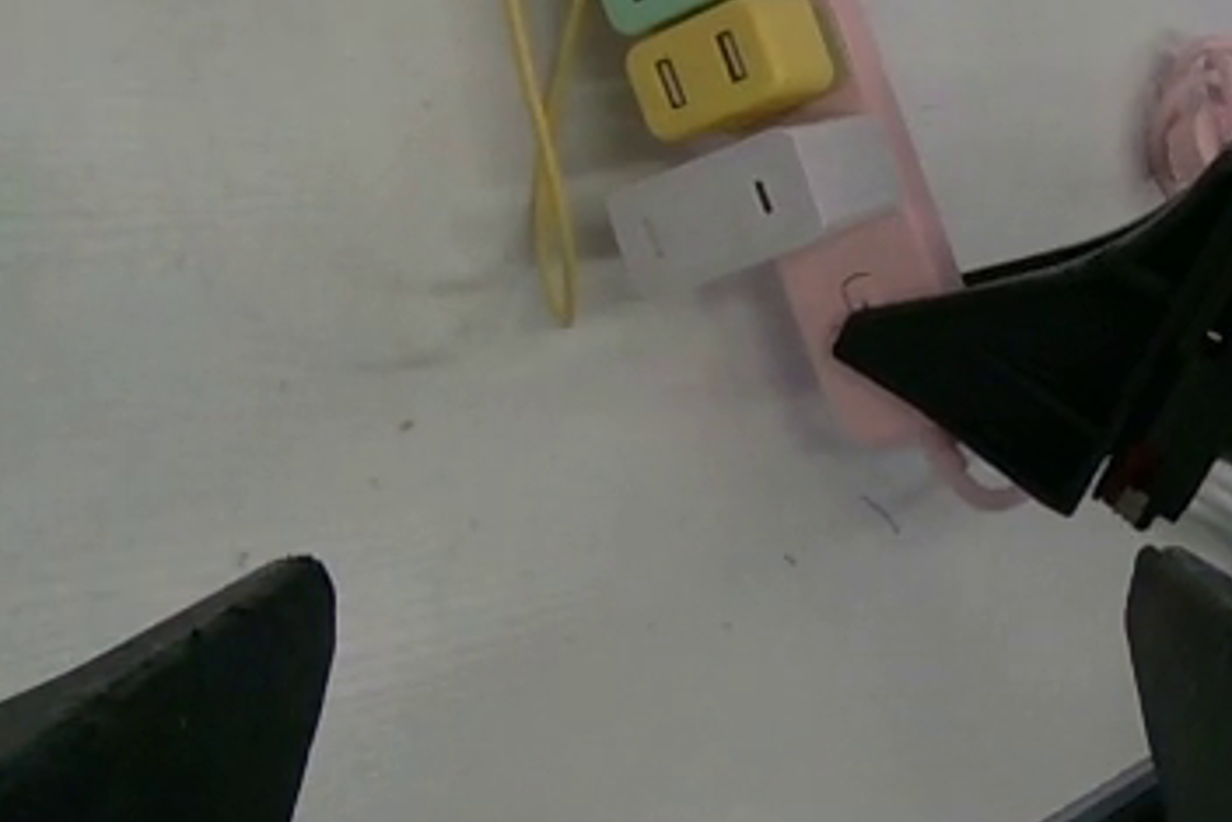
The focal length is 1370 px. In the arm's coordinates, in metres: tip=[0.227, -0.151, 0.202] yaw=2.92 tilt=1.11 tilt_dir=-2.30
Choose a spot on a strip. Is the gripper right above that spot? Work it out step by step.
Strip: pixel (869, 120)
Where the gripper would land: (101, 493)
Error right in the image: about 0.161 m
Error up in the image: about 0.094 m
Image right, in the arm's axes = (cos(yaw), sin(yaw)) = (cos(2.92), sin(2.92)) = (-0.976, 0.220)
Image up, in the arm's axes = (-sin(yaw), cos(yaw)) = (-0.220, -0.976)
Move = error right * image right + error up * image up = 0.161 * (-0.976, 0.220) + 0.094 * (-0.220, -0.976) = (-0.178, -0.056) m
New position = tip + move = (0.227, -0.151) + (-0.178, -0.056) = (0.049, -0.207) m
Length of the move = sqrt((-0.178)^2 + (-0.056)^2) = 0.187 m
Lined up (within 0.02 m)? 0.187 >= 0.02, so no
